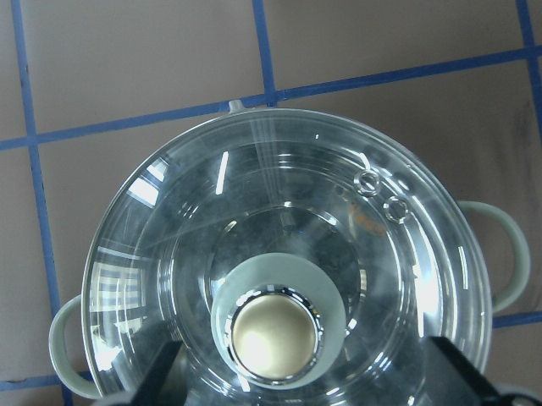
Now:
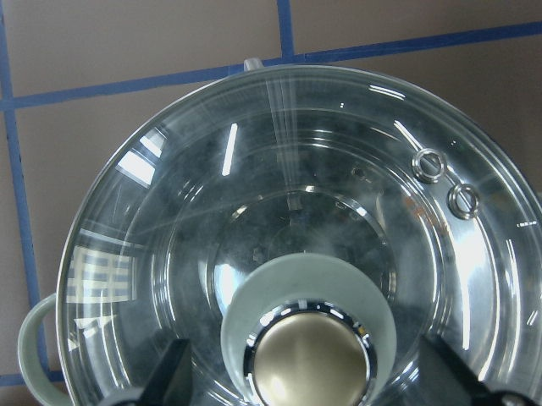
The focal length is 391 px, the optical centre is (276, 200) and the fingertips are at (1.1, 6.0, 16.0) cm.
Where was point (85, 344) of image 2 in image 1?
[105, 346]
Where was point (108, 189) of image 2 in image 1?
[120, 211]
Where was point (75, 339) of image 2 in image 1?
[98, 342]
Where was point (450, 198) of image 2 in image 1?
[384, 208]
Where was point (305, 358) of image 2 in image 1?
[268, 327]
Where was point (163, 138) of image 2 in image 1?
[166, 165]
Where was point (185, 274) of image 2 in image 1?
[186, 280]
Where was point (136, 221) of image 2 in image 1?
[143, 237]
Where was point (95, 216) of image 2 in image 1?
[109, 234]
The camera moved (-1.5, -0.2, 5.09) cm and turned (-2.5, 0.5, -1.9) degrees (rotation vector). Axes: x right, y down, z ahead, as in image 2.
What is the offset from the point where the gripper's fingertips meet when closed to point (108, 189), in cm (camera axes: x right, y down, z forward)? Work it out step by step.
Same point in image 1: (120, 211)
Lens distortion: small
Without the rotation = (120, 211) rotated by (2.5, -0.5, 1.9) degrees = (116, 189)
Shift in x = 116 - 108 = 8 px, too small to triangulate
Depth: about 19.6 cm
Right of the camera = (x - centre x) * depth / focal length = (108 - 276) * 19.6 / 391 = -8.4 cm
Down from the camera = (y - centre y) * depth / focal length = (189 - 200) * 19.6 / 391 = -0.6 cm
Offset = (right, down, depth) - fingertips = (-8.4, -0.6, 19.6) - (1.1, 6.0, 16.0) = (-9.5, -6.6, 3.6) cm
Between the fingers? no
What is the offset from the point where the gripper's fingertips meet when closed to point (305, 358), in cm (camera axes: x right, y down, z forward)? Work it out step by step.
Same point in image 1: (268, 327)
Lens distortion: small
Without the rotation = (268, 327) rotated by (2.5, -0.5, 1.9) degrees = (261, 308)
Shift in y = 308 - 358 = -50 px
Pixels from centre = 308 - 200 = 108 px
Depth = (focal length * move down - pixels from centre * move ahead) / shift = (391 * (-0.2) - 108 * 5.09) / (-50) = (-78.2 - 549.72) / (-50) = -627.92 / (-50) = 12.6 cm
Right of the camera = (x - centre x) * depth / focal length = (305 - 276) * 12.6 / 391 = 0.9 cm
Down from the camera = (y - centre y) * depth / focal length = (358 - 200) * 12.6 / 391 = 5.1 cm
Offset = (right, down, depth) - fingertips = (0.9, 5.1, 12.6) - (1.1, 6.0, 16.0) = (-0.2, -0.9, -3.4) cm
Between the fingers? maybe
